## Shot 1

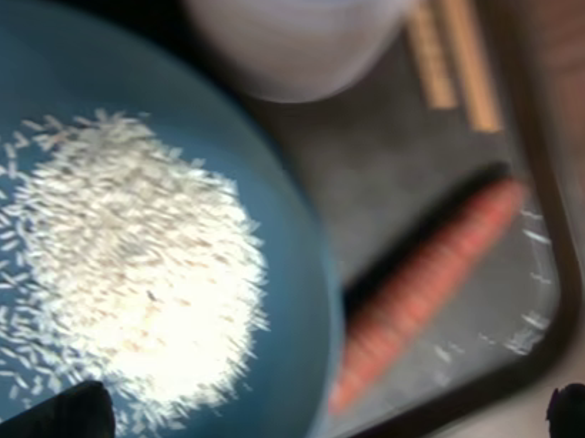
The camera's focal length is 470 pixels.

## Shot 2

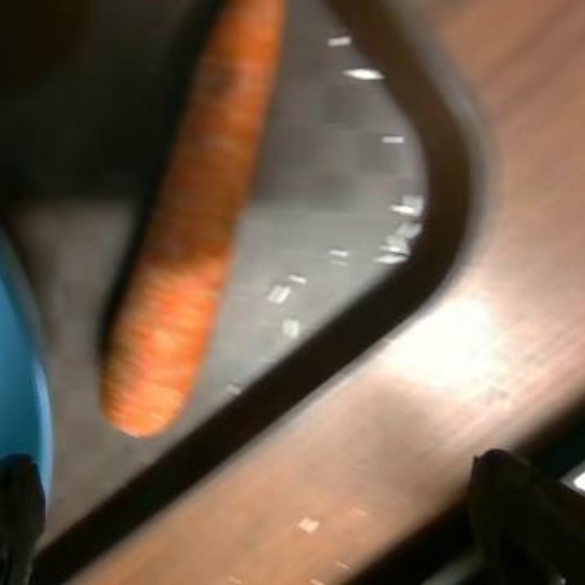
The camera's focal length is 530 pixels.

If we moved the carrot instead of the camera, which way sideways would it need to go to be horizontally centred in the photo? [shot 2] Right.
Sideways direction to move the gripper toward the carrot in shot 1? Right.
